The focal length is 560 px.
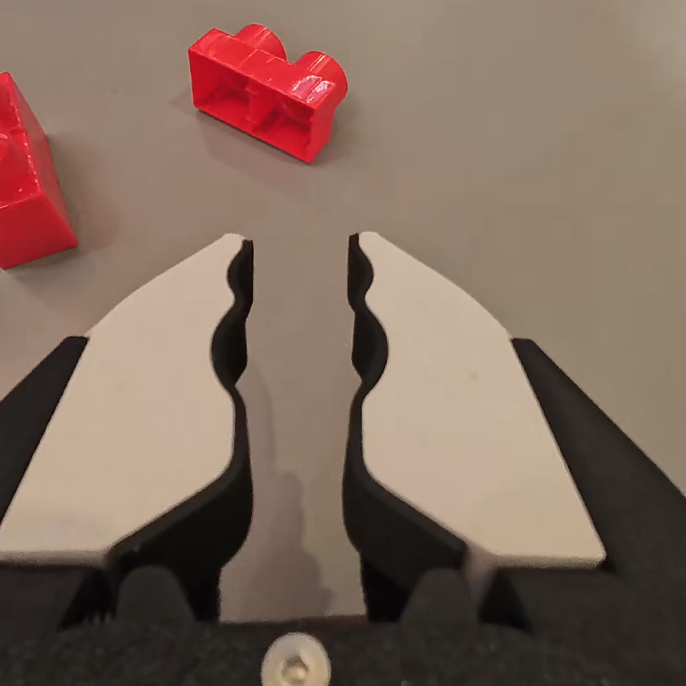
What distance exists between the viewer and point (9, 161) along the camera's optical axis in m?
0.181

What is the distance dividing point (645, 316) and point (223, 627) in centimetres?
22.5

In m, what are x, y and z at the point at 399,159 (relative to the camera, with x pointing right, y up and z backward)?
(0.025, 0.085, -0.251)

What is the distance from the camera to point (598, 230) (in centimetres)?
24.6

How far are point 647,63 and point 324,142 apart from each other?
17.3 cm

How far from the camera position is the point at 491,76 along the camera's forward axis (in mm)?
271

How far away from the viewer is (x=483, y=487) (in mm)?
74

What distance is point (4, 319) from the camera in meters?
0.211

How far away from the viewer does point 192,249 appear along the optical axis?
0.228 metres

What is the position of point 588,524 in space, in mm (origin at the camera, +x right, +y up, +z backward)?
(28, -20, -70)

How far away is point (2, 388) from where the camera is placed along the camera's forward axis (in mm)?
203

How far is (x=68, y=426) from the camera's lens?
0.076m

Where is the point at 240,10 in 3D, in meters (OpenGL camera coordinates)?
(-0.054, 0.175, -0.274)

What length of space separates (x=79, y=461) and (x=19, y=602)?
0.018 meters

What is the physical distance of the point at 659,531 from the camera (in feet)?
0.232
